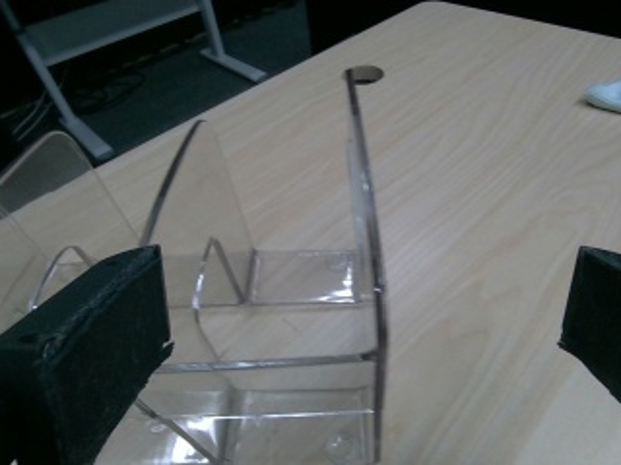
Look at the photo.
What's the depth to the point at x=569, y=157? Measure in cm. 35.3
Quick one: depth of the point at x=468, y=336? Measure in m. 0.252
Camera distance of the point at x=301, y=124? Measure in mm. 435
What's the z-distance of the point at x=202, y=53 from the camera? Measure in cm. 213.8
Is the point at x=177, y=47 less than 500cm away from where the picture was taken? Yes.
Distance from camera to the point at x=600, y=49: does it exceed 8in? Yes.
